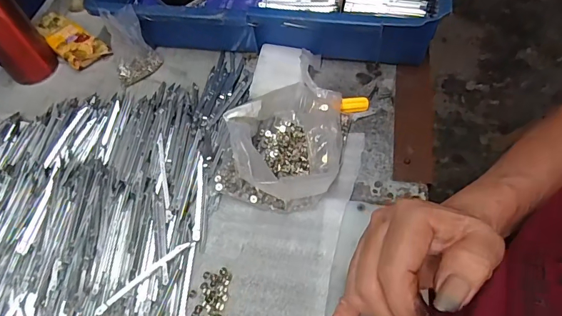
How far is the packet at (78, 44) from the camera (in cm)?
55.1
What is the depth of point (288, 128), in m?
0.363
